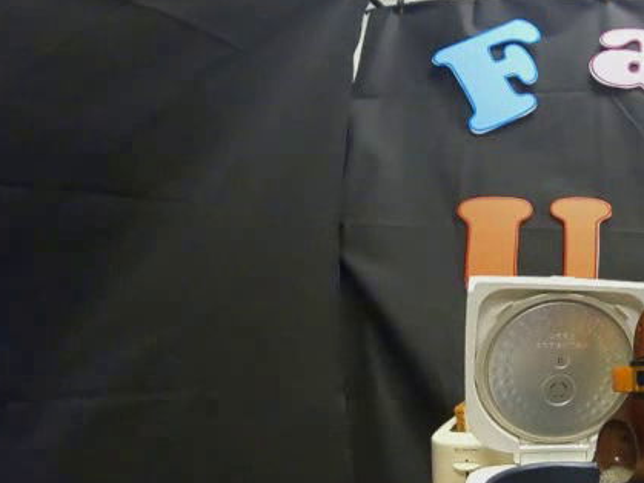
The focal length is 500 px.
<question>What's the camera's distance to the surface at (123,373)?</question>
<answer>~73.1 cm</answer>
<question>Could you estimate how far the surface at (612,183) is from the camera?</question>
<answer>~91.8 cm</answer>
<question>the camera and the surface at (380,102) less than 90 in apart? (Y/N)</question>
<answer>Y</answer>
